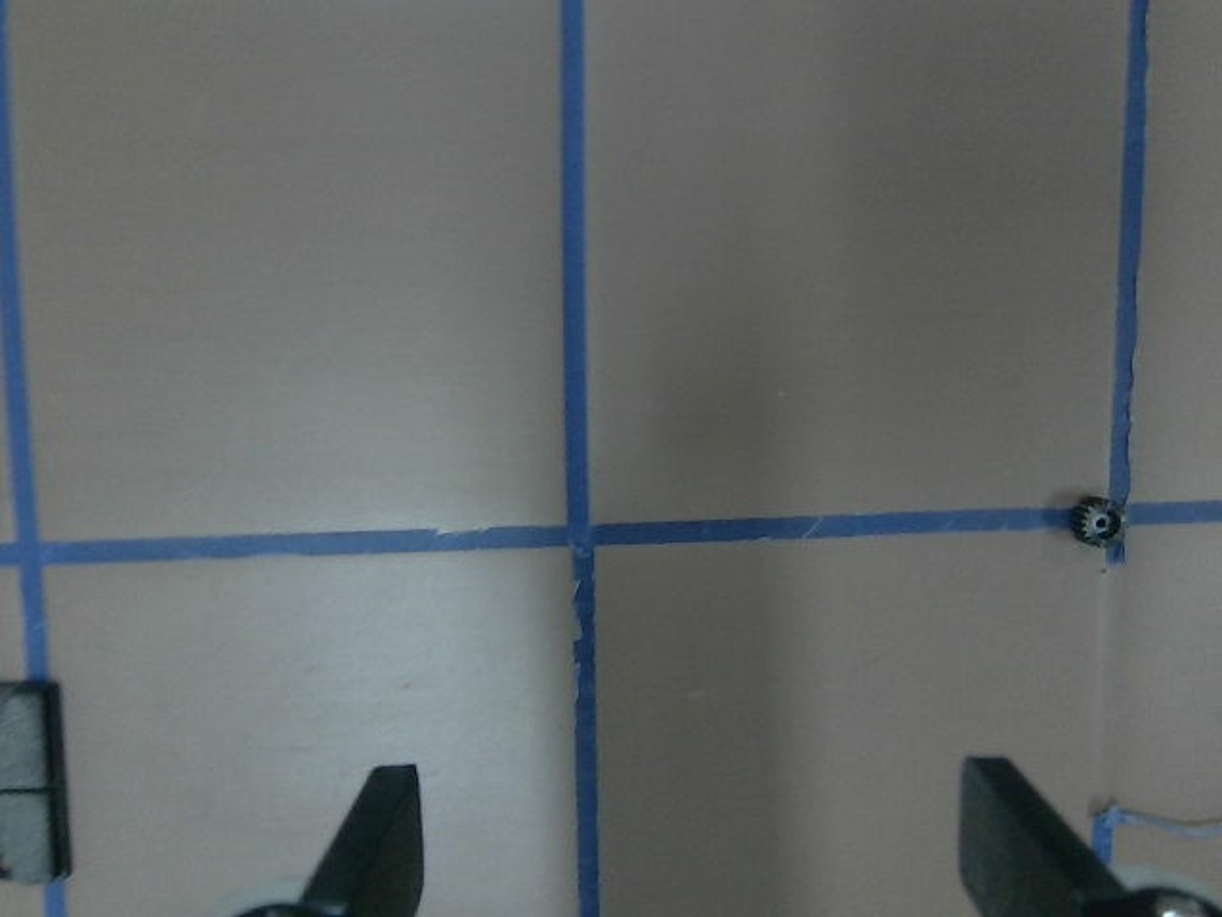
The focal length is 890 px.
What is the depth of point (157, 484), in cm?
38.5
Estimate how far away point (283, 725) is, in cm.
39.7
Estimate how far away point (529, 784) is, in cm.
40.3
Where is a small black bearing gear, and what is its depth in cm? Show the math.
Location: (1096, 516)
Edges: (1072, 522), (1125, 522)
Size in the image = 1125 - 1072 = 53 px
Physical size ≈ 2.5 cm
Depth = focal length · physical size / size in the image = 890 · 2.5 / 53 = 42.0 cm
